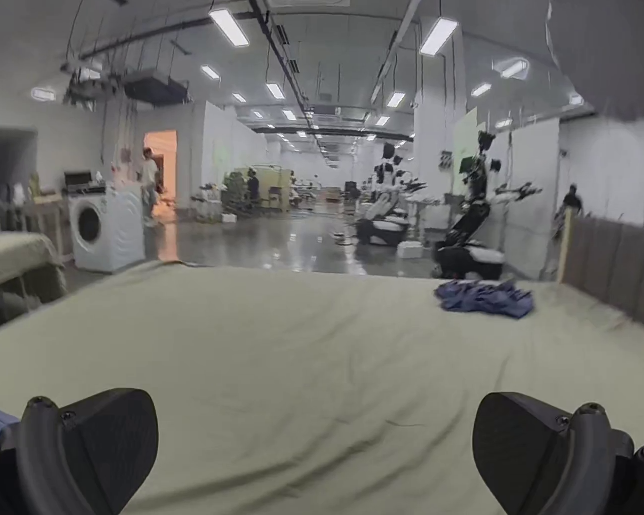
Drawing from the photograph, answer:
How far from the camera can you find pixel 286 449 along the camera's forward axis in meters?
0.30

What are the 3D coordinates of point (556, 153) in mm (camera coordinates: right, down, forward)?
(2339, -1033, 2081)

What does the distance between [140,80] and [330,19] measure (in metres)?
4.38

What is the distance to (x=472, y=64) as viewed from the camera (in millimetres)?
5195

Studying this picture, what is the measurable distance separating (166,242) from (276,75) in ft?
16.56

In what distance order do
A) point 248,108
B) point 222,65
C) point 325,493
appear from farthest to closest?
1. point 248,108
2. point 222,65
3. point 325,493

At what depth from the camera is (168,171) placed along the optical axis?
20.867ft

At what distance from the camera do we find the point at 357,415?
1.222ft

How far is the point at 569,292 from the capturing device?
93.5cm

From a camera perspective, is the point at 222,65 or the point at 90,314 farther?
the point at 222,65

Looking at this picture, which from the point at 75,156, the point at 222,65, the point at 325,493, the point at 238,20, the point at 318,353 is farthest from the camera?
the point at 222,65

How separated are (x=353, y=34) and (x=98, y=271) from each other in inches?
259.27

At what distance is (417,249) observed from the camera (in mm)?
3527

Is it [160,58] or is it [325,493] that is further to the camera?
[160,58]

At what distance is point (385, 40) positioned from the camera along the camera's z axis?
16.897 ft

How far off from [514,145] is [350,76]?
490.7 centimetres

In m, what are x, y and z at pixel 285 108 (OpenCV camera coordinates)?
(-0.950, -3.922, 6.763)

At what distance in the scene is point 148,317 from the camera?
0.62 meters

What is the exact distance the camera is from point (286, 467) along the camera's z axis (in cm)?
27.3

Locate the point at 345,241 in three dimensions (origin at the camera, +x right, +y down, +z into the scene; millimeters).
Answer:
(357, -245, 4391)

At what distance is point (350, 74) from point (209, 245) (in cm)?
554.2

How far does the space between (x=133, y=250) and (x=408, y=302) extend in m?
2.78
